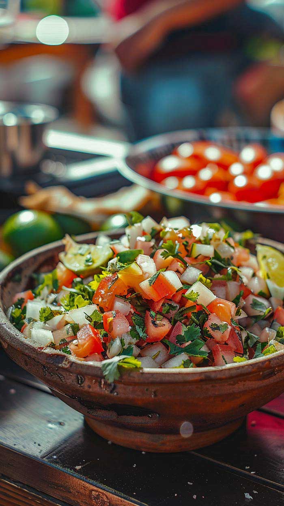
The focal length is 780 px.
Input: What's the sliced red tomato at pixel (87, 342)'s width?
[A] 3.2 centimeters [B] 2.0 centimeters
Output: [B] 2.0 centimeters
Input: What is the real-world size of the diced white onion at pixel (80, 314) at its longest?
Output: 2.4 centimeters
Input: Need the lime slice at pixel (84, 257)'s length.
[A] 2.1 centimeters [B] 4.2 centimeters [C] 1.0 centimeters
Output: [B] 4.2 centimeters
Input: Is the whole lime at pixel (30, 231) small enough across to fit a 2 centimeters opening?
[A] No [B] Yes
Output: [A] No
Input: How much does the whole lime at pixel (30, 231) measure along its longest side?
[A] 5.9 centimeters [B] 12.6 centimeters
Output: [A] 5.9 centimeters
Input: What's the overall length of the diced tomato at pixel (109, 291)?
[A] 2.4 centimeters [B] 4.2 centimeters
Output: [A] 2.4 centimeters
